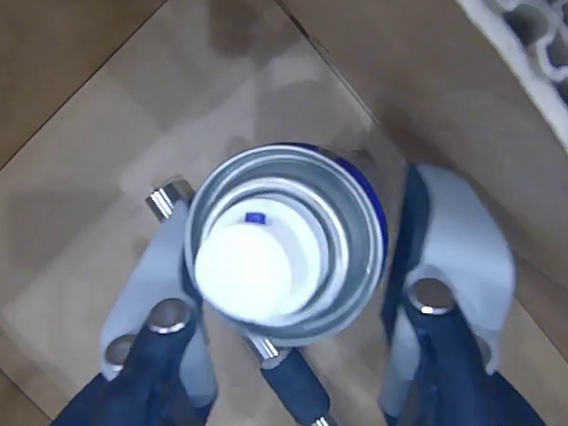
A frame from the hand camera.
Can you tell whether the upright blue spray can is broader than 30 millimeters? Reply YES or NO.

YES

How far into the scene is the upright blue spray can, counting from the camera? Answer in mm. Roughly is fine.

The camera is 93 millimeters from the upright blue spray can.

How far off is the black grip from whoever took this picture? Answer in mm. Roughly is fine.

Around 191 millimeters.

